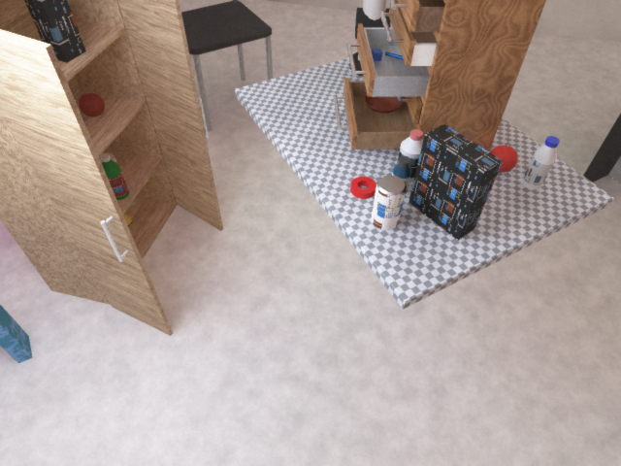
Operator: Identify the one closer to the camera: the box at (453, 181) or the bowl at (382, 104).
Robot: the box
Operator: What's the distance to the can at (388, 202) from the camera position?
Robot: 103 cm
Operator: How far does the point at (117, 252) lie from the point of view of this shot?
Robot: 128 cm
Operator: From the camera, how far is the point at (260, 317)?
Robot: 172 cm
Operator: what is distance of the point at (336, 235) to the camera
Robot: 200 cm
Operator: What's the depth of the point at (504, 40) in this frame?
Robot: 103 cm
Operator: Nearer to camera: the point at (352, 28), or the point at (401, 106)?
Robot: the point at (401, 106)
